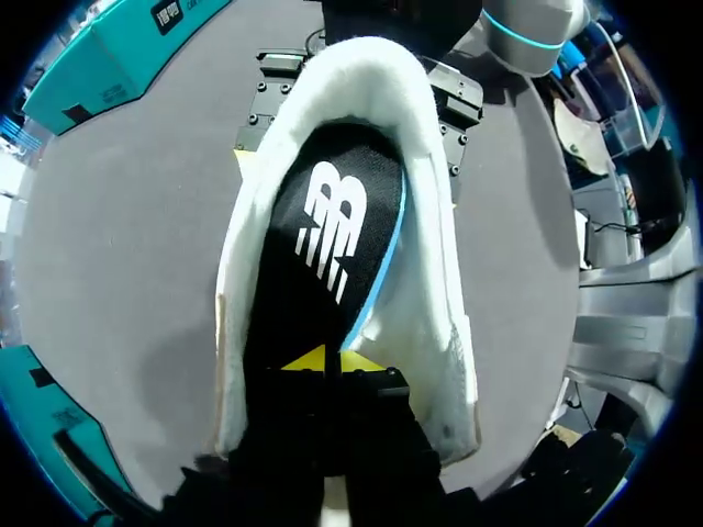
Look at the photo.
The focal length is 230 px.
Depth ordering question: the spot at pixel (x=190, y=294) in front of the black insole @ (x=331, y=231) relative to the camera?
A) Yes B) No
B
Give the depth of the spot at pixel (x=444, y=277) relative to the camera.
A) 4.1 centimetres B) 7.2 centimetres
B
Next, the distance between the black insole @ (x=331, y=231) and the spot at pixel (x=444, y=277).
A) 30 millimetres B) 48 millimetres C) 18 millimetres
B
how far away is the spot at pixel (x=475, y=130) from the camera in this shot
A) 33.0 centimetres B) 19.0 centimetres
B
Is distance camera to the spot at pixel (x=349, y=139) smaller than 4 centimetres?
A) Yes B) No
B
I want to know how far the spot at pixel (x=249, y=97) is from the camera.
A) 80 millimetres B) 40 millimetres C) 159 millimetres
C
